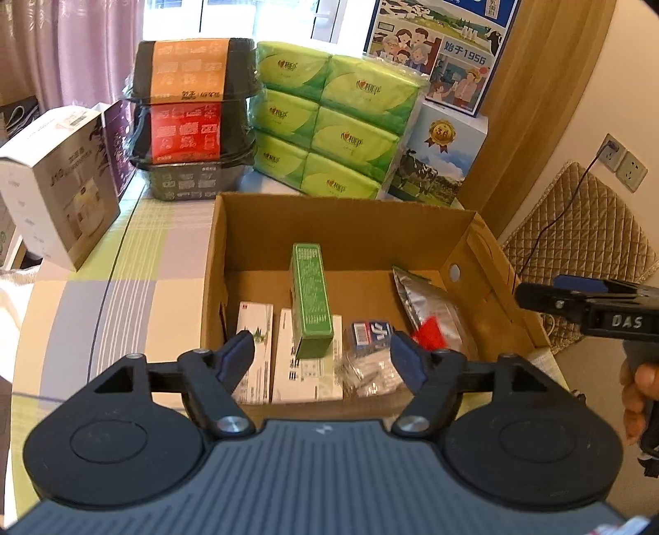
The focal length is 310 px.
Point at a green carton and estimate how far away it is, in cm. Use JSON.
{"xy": [310, 302], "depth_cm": 29.7}
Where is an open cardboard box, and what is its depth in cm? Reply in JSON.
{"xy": [342, 228], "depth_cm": 36.8}
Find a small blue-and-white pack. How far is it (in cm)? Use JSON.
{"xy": [370, 331], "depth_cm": 34.6}
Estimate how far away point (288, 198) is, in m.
0.322
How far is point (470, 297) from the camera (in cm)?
39.8
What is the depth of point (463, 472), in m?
0.043
